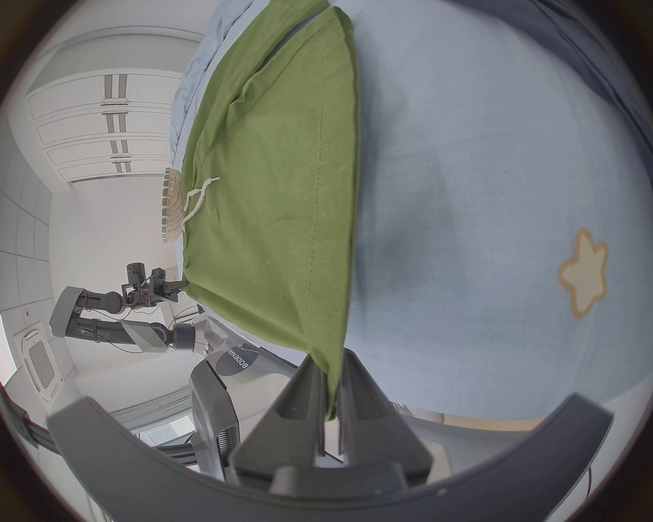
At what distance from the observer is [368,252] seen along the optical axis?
0.10m

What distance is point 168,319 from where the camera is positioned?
7.584 ft

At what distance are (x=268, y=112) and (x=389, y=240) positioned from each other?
6.65 inches

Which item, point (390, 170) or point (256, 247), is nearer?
point (390, 170)

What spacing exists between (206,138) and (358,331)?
0.35 meters

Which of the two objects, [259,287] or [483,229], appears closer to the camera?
[483,229]

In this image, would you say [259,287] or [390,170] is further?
[259,287]

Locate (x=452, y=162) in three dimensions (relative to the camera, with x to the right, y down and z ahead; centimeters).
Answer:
(6.0, -4.7, 6.6)

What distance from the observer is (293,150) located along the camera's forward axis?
120 mm

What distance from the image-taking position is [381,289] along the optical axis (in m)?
0.10

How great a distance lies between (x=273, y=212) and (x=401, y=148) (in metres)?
0.10

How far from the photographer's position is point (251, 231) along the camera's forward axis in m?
0.16

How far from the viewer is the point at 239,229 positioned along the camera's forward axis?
0.18 m

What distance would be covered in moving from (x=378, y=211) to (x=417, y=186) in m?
0.03

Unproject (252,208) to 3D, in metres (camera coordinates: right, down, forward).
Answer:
(-0.072, -0.052, 0.162)

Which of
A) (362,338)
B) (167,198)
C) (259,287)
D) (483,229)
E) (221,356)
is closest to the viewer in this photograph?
(483,229)

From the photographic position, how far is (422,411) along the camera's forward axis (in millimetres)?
92

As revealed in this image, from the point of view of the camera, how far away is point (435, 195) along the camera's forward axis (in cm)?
7.4

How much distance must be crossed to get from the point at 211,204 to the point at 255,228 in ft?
0.42

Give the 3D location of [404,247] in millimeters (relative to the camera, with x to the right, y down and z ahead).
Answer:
(42, -8, 90)

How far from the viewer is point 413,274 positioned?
0.291 ft

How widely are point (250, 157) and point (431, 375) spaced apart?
0.24 m

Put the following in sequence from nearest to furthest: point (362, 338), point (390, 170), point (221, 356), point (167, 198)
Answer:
1. point (390, 170)
2. point (362, 338)
3. point (221, 356)
4. point (167, 198)
